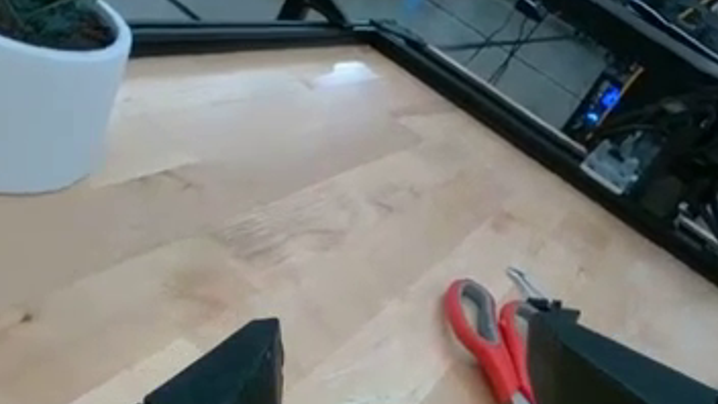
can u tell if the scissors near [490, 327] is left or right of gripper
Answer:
right
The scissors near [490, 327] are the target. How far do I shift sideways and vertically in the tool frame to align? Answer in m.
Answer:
right 0.074, down 0.129
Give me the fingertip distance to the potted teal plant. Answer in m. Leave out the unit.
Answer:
0.217
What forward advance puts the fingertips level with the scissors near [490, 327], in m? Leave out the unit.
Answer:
0.236
